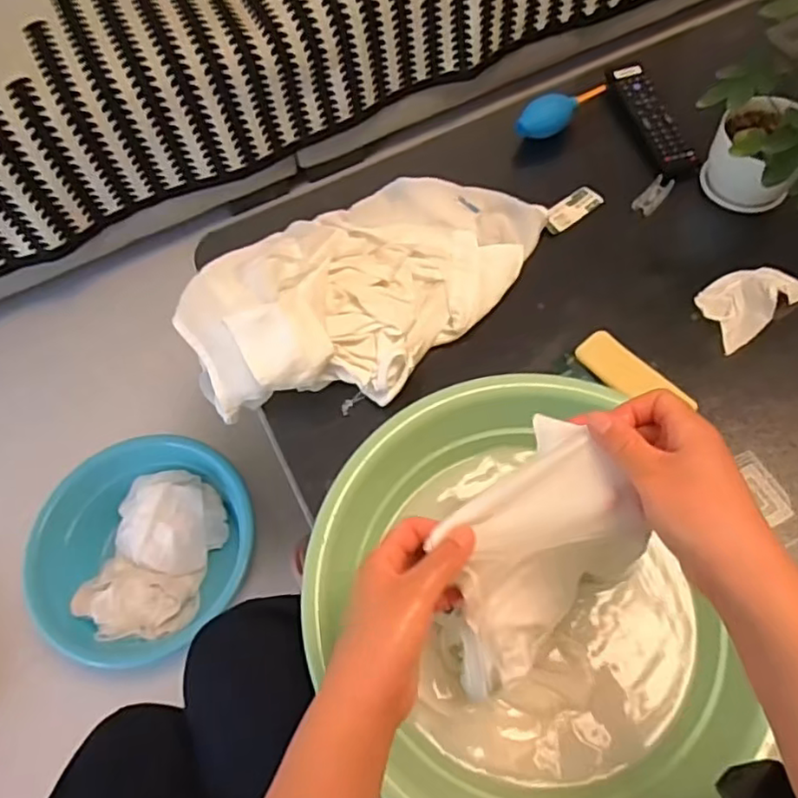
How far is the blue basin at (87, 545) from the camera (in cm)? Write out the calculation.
Opposite edges: (136, 437), (136, 668)
True span across the line of sight ≈ 36.5 cm
Span in the image = 668 − 437 = 231 px
Focal length ≈ 630 px
Distance from the camera = focal length × true span ÷ span in the image = 630 × 36.5 ÷ 231 = 99.5 cm
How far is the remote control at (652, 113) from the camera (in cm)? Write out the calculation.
Opposite edges: (617, 67), (684, 175)
True span across the line of sight ≈ 16.3 cm
Span in the image = √((684 − 617)² + (175 − 67)²) = 127 px
Distance from the camera = focal length × true span ÷ span in the image = 630 × 16.3 ÷ 127 = 80.9 cm
